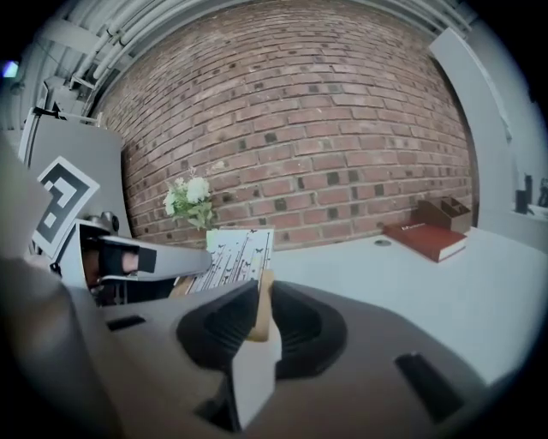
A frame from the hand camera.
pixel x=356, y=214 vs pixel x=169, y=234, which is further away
pixel x=169, y=234
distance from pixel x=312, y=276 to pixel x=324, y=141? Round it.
41 centimeters
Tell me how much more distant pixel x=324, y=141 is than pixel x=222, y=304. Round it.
31 centimeters
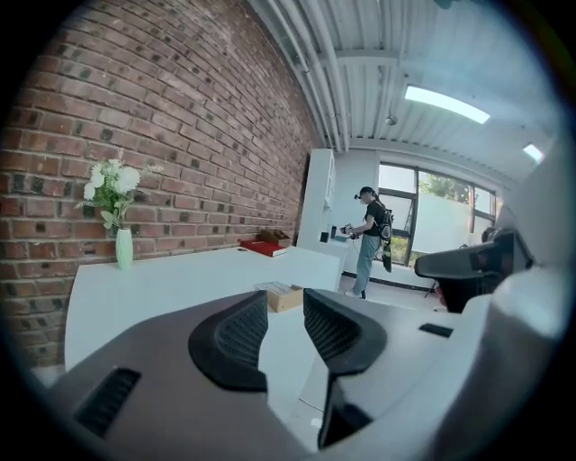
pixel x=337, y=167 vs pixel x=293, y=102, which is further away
pixel x=337, y=167
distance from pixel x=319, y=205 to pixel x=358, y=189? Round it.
145 centimeters
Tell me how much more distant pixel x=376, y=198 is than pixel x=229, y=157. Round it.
93 centimeters
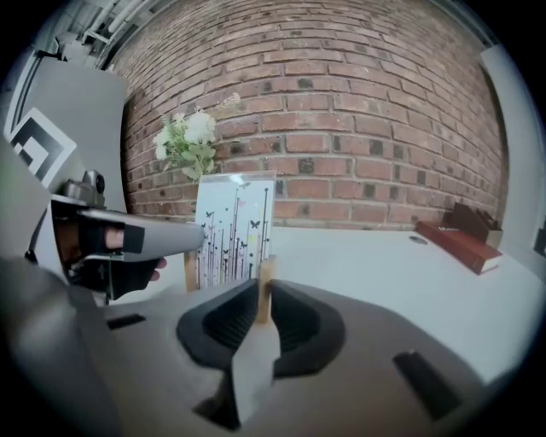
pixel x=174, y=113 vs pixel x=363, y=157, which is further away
pixel x=174, y=113
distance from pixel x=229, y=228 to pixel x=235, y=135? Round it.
31 centimeters
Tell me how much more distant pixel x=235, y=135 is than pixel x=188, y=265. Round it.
19 centimeters
